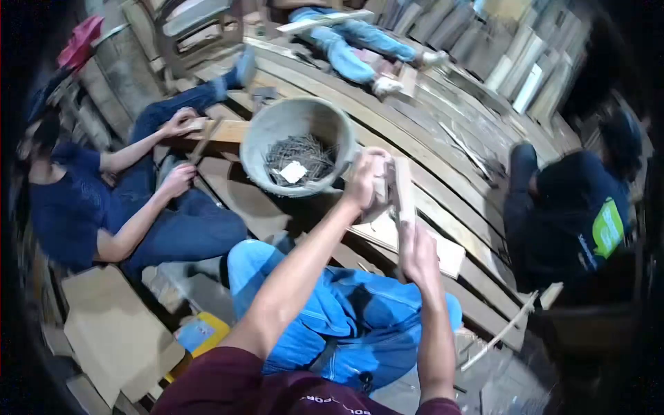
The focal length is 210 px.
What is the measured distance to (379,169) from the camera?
0.400 m

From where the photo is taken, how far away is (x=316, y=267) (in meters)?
0.325

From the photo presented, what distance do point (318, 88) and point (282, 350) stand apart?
0.907 m

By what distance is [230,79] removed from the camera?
0.739 metres

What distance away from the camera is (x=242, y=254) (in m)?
0.412

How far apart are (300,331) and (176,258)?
43.7cm

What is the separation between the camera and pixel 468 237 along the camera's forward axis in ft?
2.137

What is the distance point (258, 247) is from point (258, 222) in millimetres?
205

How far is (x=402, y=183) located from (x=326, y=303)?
1.124 ft

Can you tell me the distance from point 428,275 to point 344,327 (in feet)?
0.964

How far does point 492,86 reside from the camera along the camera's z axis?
1111 millimetres

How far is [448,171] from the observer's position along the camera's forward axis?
2.403 feet

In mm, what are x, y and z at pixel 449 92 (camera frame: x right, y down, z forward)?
(696, -698, 1038)

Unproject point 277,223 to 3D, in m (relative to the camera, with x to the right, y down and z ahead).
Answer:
(-0.186, 0.056, 0.643)

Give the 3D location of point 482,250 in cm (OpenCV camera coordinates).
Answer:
(53.9, 16.5, 63.8)

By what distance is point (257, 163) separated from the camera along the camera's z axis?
0.533 m

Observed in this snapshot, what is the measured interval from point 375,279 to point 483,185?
607mm

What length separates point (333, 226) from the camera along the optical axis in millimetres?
356
